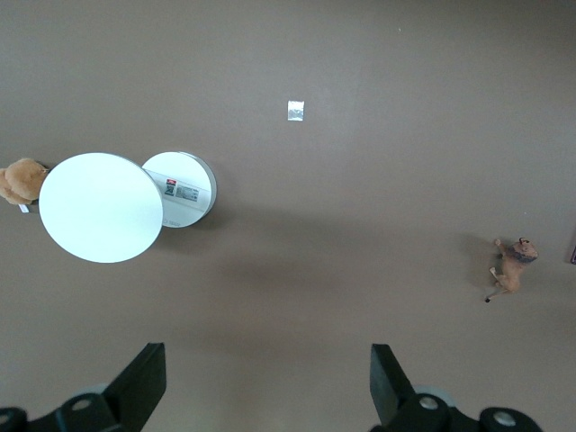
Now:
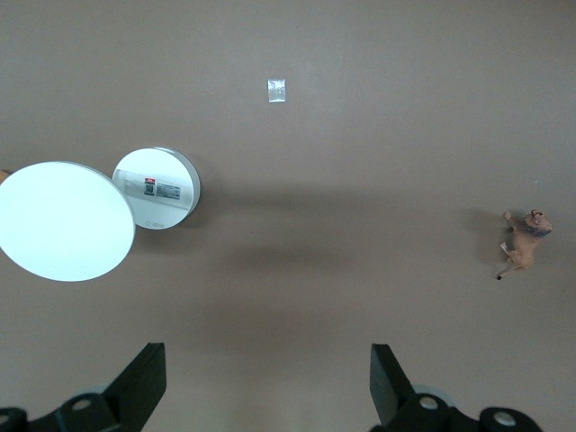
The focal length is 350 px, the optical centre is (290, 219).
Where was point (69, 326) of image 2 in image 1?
[76, 314]
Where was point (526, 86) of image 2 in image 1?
[520, 126]
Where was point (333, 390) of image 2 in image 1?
[323, 398]
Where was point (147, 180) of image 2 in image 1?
[168, 181]
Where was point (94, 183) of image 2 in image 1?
[133, 175]
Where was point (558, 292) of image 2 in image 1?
[541, 319]
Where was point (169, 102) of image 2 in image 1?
[196, 112]
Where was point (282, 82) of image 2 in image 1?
[301, 103]
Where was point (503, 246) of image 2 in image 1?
[492, 270]
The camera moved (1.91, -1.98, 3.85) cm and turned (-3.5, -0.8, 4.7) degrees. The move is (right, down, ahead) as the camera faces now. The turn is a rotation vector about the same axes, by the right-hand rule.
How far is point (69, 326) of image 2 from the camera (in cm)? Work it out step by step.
Same point in image 1: (76, 314)
Lens distortion: small
Without the rotation = (76, 314) rotated by (3.5, 0.8, -4.7) degrees = (93, 307)
Disparity in x = 93 − 69 = 24 px
Pixels from centre = 93 − 290 = -197 px
Depth = (focal length × move right − pixels from centre × move ahead) / disparity = (350 × 1.91 − (-197) × 3.85) / 24 = (668.5 − (-758.45)) / 24 = 1426.95 / 24 = 59.5 cm
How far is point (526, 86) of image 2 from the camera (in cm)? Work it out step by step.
Same point in image 1: (520, 126)
Lens distortion: small
Without the rotation = (520, 126) rotated by (3.5, 0.8, -4.7) degrees = (522, 82)
Disparity in x = 522 − 526 = -4 px, too small to triangulate
Depth by eye ≈ 49.1 cm
